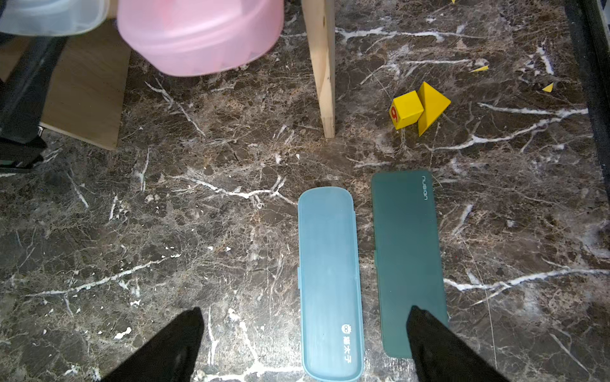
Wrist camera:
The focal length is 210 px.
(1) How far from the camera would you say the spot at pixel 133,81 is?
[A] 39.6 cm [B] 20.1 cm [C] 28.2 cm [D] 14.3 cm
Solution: [A] 39.6 cm
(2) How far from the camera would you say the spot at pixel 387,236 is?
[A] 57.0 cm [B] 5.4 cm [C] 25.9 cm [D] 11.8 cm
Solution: [C] 25.9 cm
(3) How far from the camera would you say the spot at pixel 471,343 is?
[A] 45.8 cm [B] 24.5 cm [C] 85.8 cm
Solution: [B] 24.5 cm
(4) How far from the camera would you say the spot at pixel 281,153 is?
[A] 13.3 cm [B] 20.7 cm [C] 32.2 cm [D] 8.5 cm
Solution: [C] 32.2 cm
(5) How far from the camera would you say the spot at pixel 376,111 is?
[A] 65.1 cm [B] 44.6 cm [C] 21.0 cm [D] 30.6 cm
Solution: [D] 30.6 cm
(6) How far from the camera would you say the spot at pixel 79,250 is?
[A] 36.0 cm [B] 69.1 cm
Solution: [A] 36.0 cm
